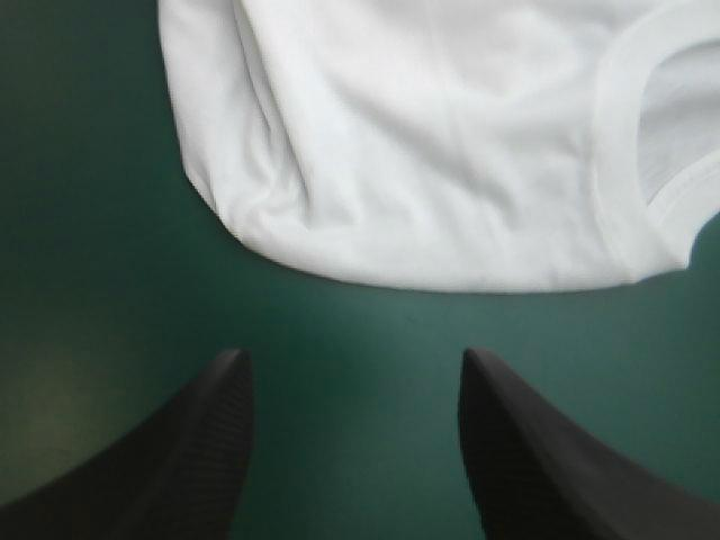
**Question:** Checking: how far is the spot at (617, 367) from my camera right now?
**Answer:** roughly 26 centimeters

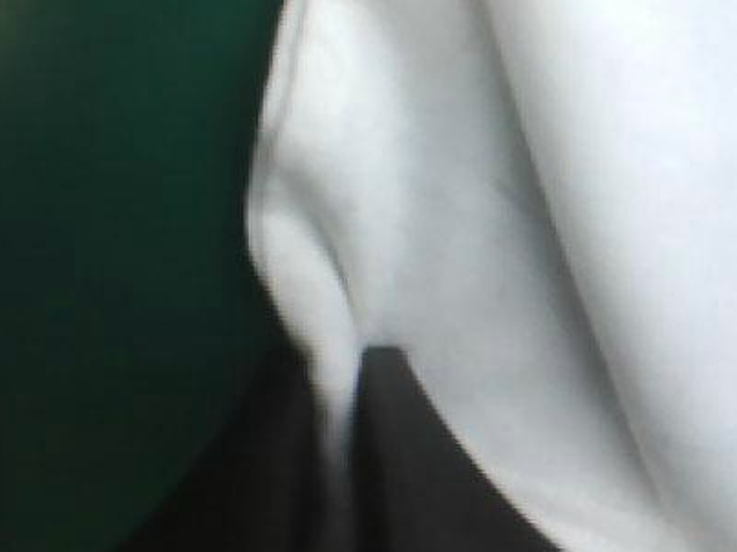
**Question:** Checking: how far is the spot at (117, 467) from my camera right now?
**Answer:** roughly 13 centimeters

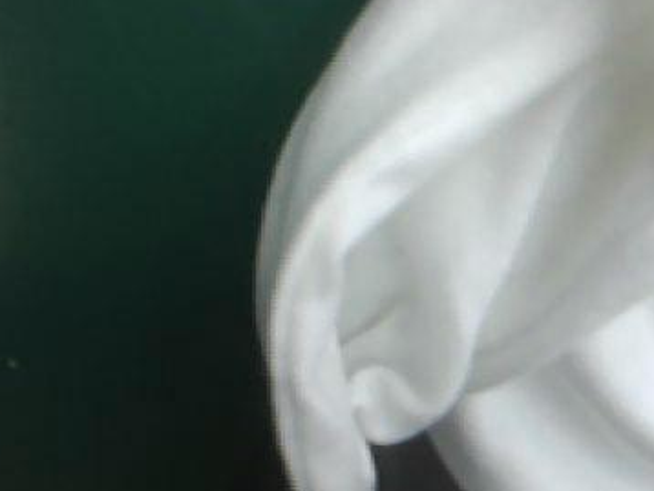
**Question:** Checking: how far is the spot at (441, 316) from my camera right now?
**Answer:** roughly 11 centimeters

